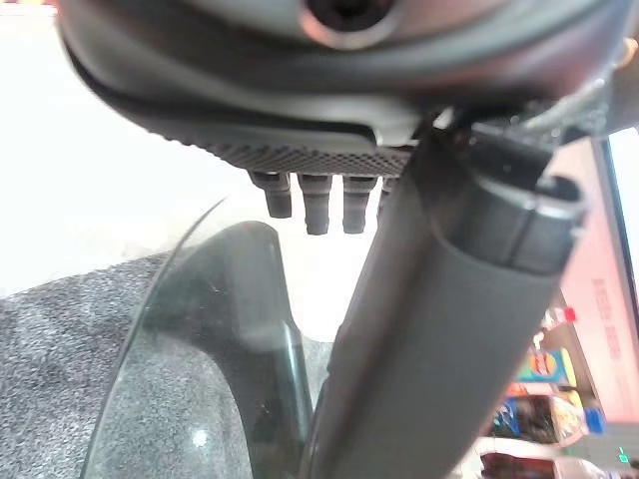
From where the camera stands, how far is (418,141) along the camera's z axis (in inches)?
2.40

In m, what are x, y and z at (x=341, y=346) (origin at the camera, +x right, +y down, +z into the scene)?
(0.002, 0.026, 0.082)

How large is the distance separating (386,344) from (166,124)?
0.07 metres

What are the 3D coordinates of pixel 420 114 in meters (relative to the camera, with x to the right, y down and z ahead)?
(0.016, -0.025, 0.056)

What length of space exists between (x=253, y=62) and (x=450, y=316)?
5.6 cm

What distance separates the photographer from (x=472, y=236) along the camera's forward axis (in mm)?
46

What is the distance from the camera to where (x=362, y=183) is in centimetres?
10.0

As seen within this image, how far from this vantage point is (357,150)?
0.227 feet

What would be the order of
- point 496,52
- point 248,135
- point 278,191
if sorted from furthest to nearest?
1. point 278,191
2. point 248,135
3. point 496,52

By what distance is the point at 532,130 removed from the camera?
5.0 centimetres

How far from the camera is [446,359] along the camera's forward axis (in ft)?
0.20

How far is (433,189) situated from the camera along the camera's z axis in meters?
0.05

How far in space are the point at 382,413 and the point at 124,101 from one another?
0.09m

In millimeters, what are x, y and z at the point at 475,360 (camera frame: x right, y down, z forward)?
(28, 21, 59)

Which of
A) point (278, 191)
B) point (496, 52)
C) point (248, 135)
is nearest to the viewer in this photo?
point (496, 52)

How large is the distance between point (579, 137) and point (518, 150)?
3.4 cm

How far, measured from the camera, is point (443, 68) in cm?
4.9

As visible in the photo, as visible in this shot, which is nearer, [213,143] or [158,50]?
[158,50]

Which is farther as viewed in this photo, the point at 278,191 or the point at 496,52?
the point at 278,191

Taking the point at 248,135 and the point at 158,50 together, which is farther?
the point at 248,135

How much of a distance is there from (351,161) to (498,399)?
0.207 ft

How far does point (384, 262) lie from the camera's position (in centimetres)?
6.3
